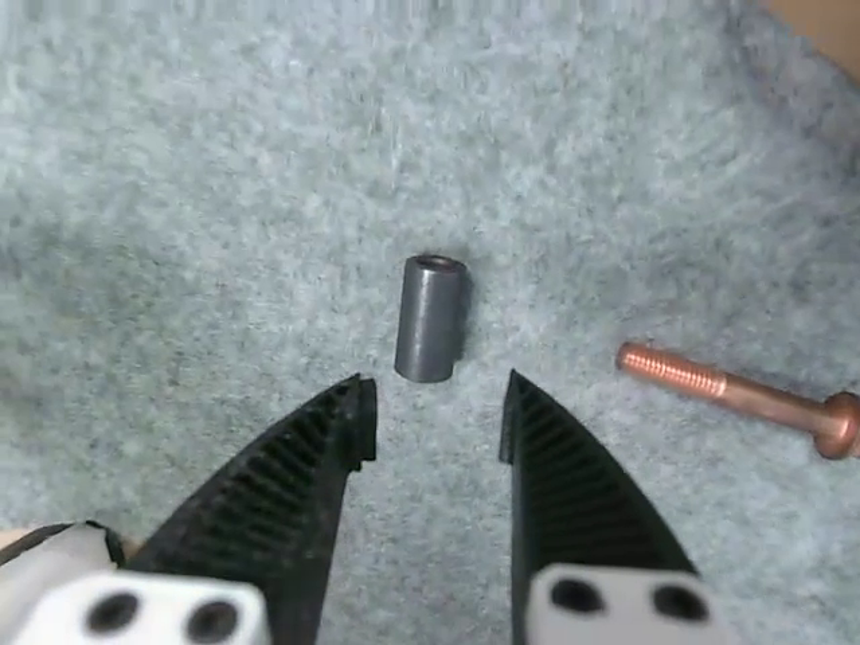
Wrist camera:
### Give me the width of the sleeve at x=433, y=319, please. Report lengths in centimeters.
2.1 cm

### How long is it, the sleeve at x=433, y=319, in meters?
0.037 m

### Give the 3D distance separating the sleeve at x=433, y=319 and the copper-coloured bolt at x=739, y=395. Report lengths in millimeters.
89 mm

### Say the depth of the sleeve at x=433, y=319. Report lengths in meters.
0.173 m

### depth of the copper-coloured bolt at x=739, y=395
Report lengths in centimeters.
17.3 cm

